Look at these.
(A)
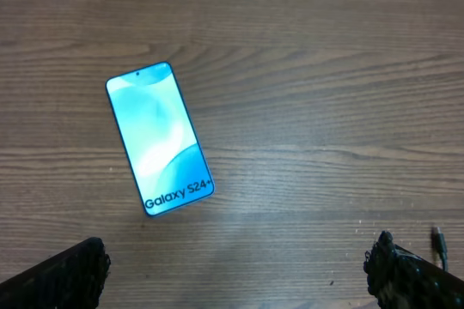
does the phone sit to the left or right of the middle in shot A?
Left

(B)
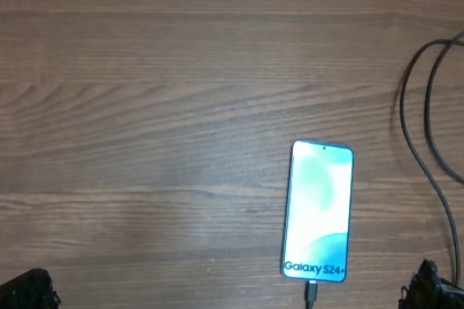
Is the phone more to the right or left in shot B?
Right

